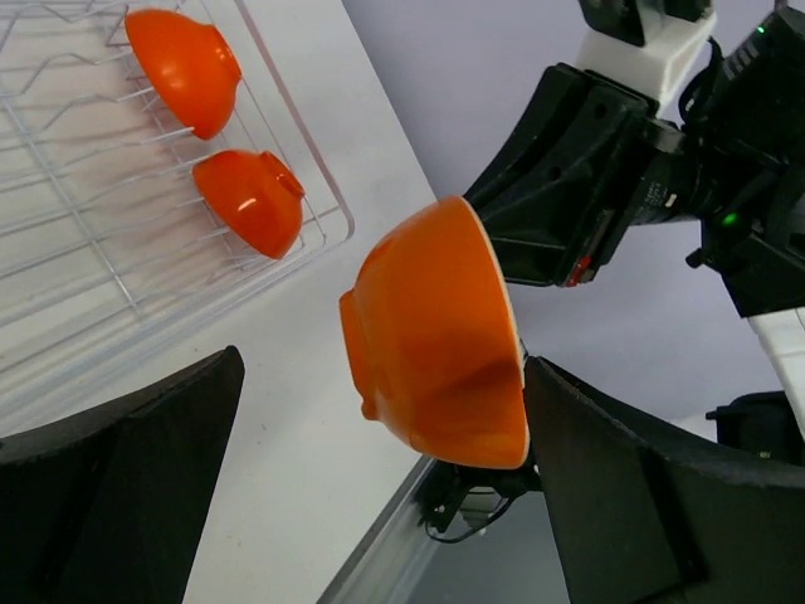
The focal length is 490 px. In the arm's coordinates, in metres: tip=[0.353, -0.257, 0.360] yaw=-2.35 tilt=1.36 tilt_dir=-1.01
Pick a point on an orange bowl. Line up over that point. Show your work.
Orange bowl: pixel (425, 311)
Spot straight below the gripper: (63, 438)
Gap right in the image ≈ 0.016 m
Gap up in the image ≈ 0.020 m
Image right, in the arm's axes = (cos(yaw), sin(yaw)) = (cos(-2.35), sin(-2.35)) = (-0.703, -0.711)
Image up, in the arm's axes = (-sin(yaw), cos(yaw)) = (0.711, -0.703)
Move = gap right · image right + gap up · image up = 0.016 · (-0.703, -0.711) + 0.020 · (0.711, -0.703) = (0.003, -0.025) m
Target = tip + move = (0.353, -0.257) + (0.003, -0.025) = (0.356, -0.282) m
Length of the move = √(0.003² + (-0.025)²) = 0.025 m
Lined up already (within 0.02 m)? 0.025 ≥ 0.02, so no
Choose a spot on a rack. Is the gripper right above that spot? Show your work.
Rack: pixel (118, 261)
Spot straight below the gripper: (63, 438)
Gap right in the image ≈ 0.007 m
Gap up in the image ≈ 0.150 m
Image right, in the arm's axes = (cos(yaw), sin(yaw)) = (cos(-2.35), sin(-2.35)) = (-0.703, -0.711)
Image up, in the arm's axes = (-sin(yaw), cos(yaw)) = (0.711, -0.703)
Move = gap right · image right + gap up · image up = 0.007 · (-0.703, -0.711) + 0.150 · (0.711, -0.703) = (0.102, -0.110) m
Target = tip + move = (0.353, -0.257) + (0.102, -0.110) = (0.455, -0.367) m
Length of the move = √(0.102² + (-0.110)²) = 0.150 m
Lined up (within 0.02 m)? 0.150 ≥ 0.02, so no
